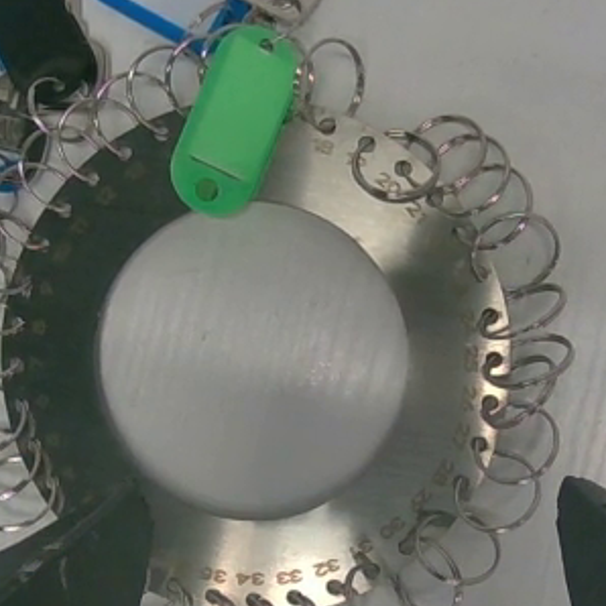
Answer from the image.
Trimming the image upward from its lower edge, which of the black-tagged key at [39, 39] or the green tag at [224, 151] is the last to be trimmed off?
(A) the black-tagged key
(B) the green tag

A

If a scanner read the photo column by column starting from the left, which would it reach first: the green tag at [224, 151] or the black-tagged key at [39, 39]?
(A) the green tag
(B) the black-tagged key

B

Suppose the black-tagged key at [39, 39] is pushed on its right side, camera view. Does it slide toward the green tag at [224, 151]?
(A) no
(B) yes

A

